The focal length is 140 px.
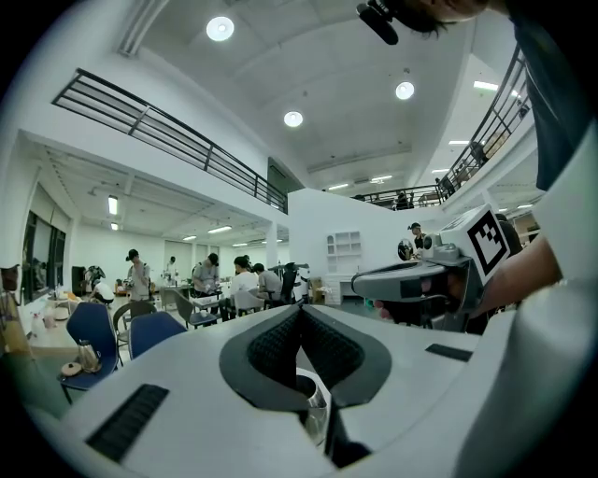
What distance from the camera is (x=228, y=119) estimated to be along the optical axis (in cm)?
331.5

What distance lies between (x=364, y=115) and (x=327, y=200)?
3.90m

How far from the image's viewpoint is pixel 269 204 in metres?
4.68

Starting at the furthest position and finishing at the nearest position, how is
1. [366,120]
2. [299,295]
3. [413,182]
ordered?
[413,182] > [366,120] > [299,295]

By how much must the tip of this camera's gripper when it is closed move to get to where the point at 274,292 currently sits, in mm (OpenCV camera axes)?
(-518, 1079, 2599)

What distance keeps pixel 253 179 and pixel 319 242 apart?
294.2cm

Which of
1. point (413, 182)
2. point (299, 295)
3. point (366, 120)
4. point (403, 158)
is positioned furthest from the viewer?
point (413, 182)

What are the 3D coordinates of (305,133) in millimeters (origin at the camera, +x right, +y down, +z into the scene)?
(233, -4445, 5258)

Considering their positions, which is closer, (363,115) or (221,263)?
(363,115)

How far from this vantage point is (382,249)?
3.87 meters

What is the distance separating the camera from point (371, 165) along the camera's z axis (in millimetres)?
7267

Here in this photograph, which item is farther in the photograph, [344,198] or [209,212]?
[344,198]

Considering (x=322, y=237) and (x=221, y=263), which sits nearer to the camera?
(x=322, y=237)

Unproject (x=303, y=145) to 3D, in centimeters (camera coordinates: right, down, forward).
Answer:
(16.8, -429.3, 594.5)

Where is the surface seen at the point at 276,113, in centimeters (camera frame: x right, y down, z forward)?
(-87.3, -459.2, 423.6)

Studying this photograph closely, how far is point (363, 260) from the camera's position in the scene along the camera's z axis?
397.9 cm

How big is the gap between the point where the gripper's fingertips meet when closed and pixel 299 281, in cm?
419.9

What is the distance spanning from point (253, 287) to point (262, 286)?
61.5cm

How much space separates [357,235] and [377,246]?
0.71 meters

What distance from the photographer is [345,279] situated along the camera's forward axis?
372.7 centimetres

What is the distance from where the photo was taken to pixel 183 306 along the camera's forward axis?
1.45 m

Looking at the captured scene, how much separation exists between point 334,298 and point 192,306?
10.986 ft

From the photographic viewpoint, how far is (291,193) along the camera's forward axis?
5.62 m

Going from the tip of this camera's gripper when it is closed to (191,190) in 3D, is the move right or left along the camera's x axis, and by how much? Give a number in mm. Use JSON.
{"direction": "left", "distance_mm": 2039}

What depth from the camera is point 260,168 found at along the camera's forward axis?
4.72 meters

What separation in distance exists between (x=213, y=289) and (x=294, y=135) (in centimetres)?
641.6

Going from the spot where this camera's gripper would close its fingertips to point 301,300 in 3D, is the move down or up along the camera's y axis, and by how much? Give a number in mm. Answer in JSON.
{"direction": "down", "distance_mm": 1702}
